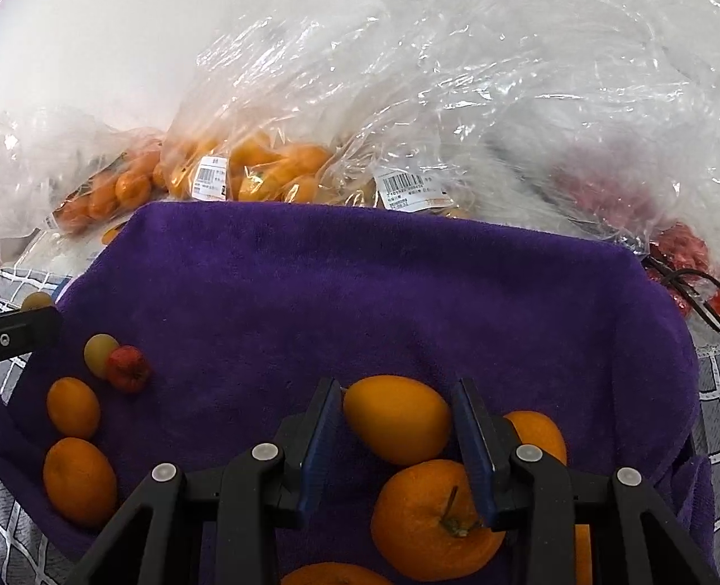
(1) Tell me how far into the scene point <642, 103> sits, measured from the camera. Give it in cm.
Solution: 10.3 centimetres.
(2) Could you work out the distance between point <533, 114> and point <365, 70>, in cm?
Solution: 12.3 centimetres.
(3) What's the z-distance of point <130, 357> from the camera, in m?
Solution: 0.141 metres.
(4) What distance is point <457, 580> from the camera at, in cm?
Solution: 8.7 centimetres.
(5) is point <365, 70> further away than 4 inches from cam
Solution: Yep.
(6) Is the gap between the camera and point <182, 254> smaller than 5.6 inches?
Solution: Nope.
